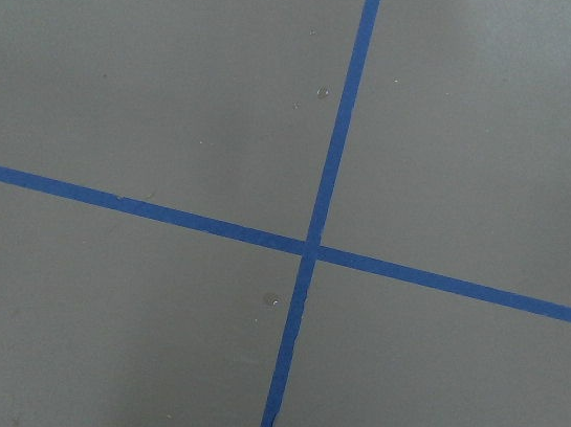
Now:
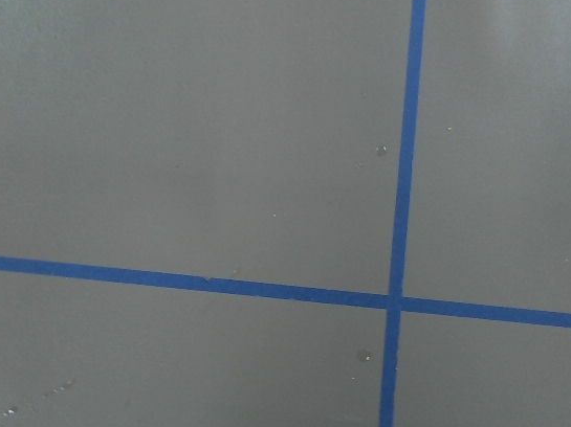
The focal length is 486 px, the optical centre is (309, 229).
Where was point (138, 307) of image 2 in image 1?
[42, 216]
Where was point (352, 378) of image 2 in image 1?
[255, 320]
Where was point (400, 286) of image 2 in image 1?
[319, 234]
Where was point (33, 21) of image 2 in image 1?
out of view
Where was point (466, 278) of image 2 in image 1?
[388, 236]
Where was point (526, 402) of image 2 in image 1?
[428, 369]
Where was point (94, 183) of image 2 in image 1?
[14, 79]
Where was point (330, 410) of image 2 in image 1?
[227, 350]
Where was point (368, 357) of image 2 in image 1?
[275, 301]
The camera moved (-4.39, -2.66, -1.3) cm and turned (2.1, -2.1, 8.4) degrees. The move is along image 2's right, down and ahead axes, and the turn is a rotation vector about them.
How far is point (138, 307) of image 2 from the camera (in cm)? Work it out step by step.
Same point in image 1: (42, 216)
Lens distortion: small
Without the rotation = (42, 216) rotated by (-2.1, 2.1, -8.4) degrees = (67, 271)
Shift in x = 67 - 138 = -71 px
Pixels from centre = 67 - 309 = -242 px
Depth = (focal length * move right - pixels from centre * move ahead) / shift = (486 * (-4.39) - (-242) * (-1.3)) / (-71) = (-2133.54 - 314.6) / (-71) = -2448.14 / (-71) = 34.5 cm
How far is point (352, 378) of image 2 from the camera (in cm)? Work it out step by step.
Same point in image 1: (255, 320)
Lens distortion: small
Without the rotation = (255, 320) rotated by (-2.1, 2.1, -8.4) degrees = (288, 344)
Shift in x = 288 - 352 = -64 px
Pixels from centre = 288 - 309 = -21 px
Depth = (focal length * move right - pixels from centre * move ahead) / shift = (486 * (-4.39) - (-21) * (-1.3)) / (-64) = (-2133.54 - 27.3) / (-64) = -2160.84 / (-64) = 33.8 cm
